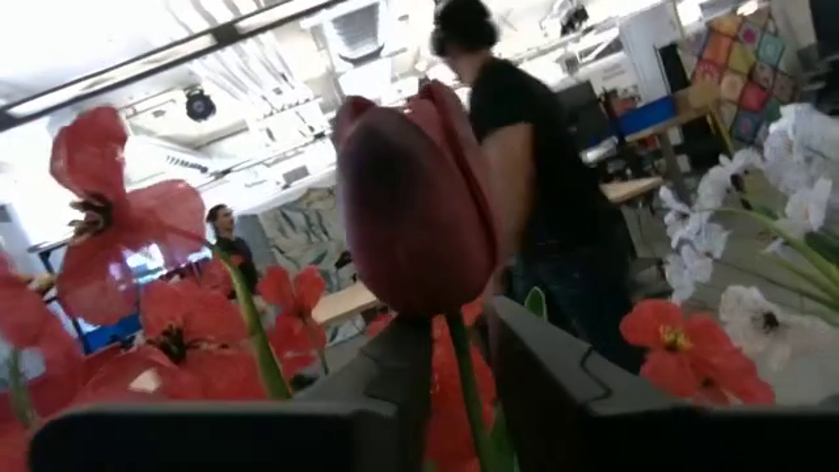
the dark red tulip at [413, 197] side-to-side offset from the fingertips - 1.2 centimeters left
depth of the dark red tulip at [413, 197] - 9.0 centimeters
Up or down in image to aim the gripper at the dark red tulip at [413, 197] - Up
